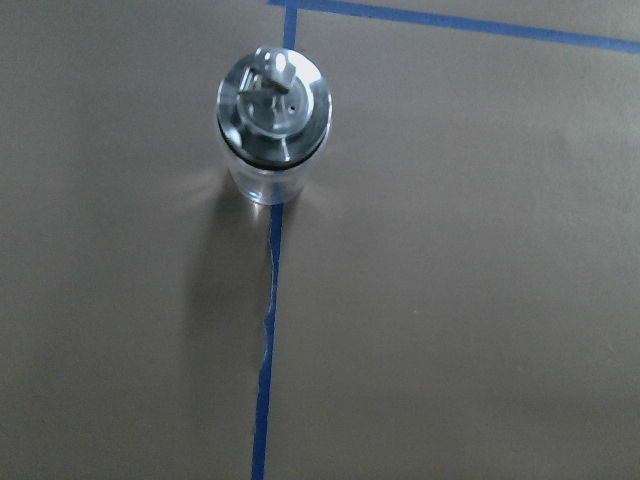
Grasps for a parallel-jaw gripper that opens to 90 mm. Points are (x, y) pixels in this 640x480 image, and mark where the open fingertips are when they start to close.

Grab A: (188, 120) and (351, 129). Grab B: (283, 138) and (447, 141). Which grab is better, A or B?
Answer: A

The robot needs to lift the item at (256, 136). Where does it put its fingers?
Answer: [[196, 107], [344, 136]]

